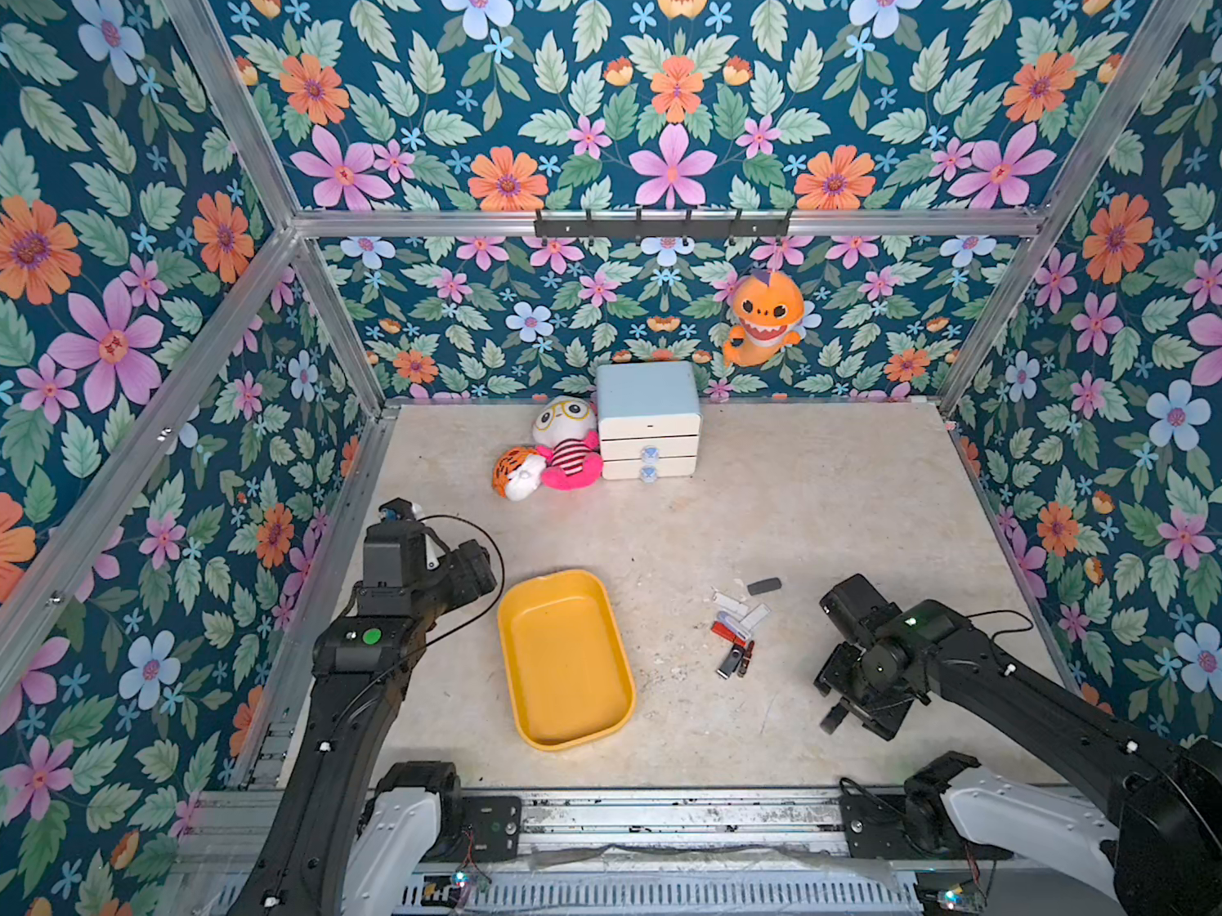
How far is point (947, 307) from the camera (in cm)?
109.7
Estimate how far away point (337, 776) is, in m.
0.453
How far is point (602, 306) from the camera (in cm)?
109.8
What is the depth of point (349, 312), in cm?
110.1
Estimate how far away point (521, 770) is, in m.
0.814
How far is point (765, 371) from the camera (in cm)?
121.3
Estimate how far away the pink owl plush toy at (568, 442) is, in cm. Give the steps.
Real span ~ 18.5 cm
Opposite edges: (559, 395), (577, 490)
Span in the image = sqrt((577 - 559)**2 + (490 - 395)**2) = 97 px
Focal length ~ 600 px
Distance from the camera = focal length * real span / span in the image = 600 * 18.5 / 97 = 114.4 cm
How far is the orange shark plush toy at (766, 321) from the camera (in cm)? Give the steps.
Real span ~ 11.4 cm
Opposite edges: (732, 315), (799, 327)
Span in the image = sqrt((799 - 732)**2 + (327 - 315)**2) = 68 px
Distance from the camera = focal length * real span / span in the image = 600 * 11.4 / 68 = 100.6 cm
